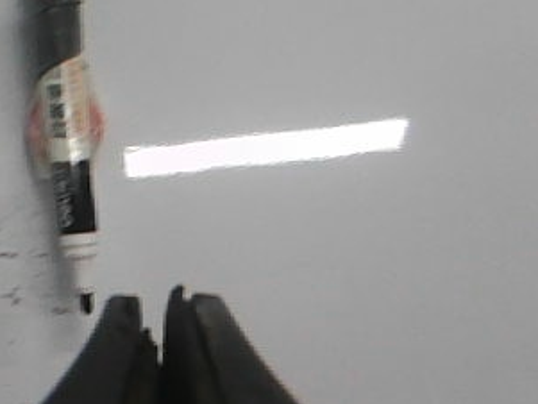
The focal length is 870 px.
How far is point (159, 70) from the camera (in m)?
0.355
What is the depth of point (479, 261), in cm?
36.4
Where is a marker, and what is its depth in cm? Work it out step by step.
Position in the image: (67, 122)
Opposite edges: (29, 133), (100, 131)
Size in pixels = sqrt((100 - 29)^2 + (133 - 131)^2) = 71 px
True size ≈ 2.8 cm
Distance = focal length * true size / size in pixels = 870 * 2.8 / 71 = 34.3 cm
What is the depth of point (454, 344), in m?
0.361
